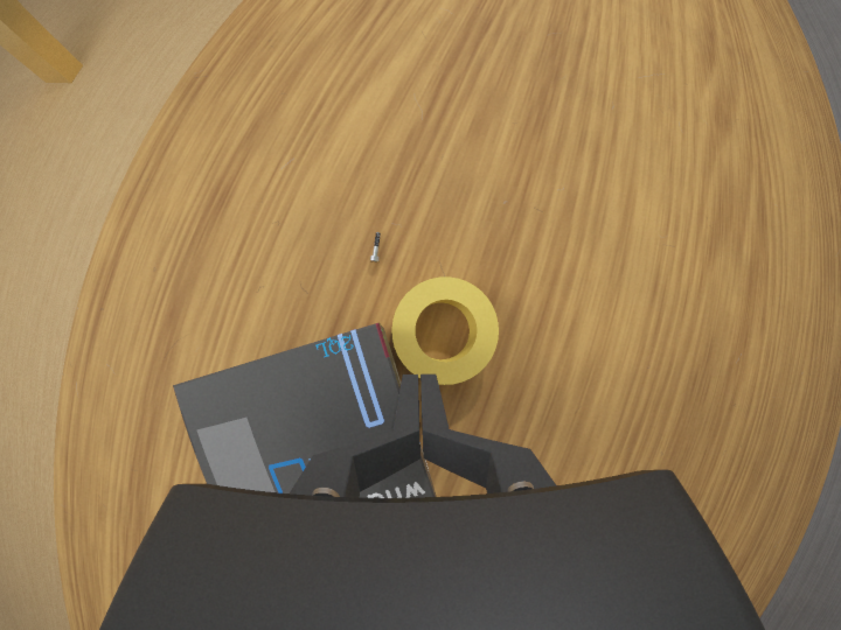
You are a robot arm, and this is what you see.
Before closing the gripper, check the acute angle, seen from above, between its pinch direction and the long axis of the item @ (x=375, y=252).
82 deg

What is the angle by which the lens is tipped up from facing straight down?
6 deg

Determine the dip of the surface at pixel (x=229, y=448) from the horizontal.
0 deg

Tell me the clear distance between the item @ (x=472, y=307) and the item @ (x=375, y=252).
2.4 centimeters

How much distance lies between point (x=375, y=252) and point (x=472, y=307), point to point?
6.1 centimeters

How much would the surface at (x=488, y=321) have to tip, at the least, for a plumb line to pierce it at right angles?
0 deg

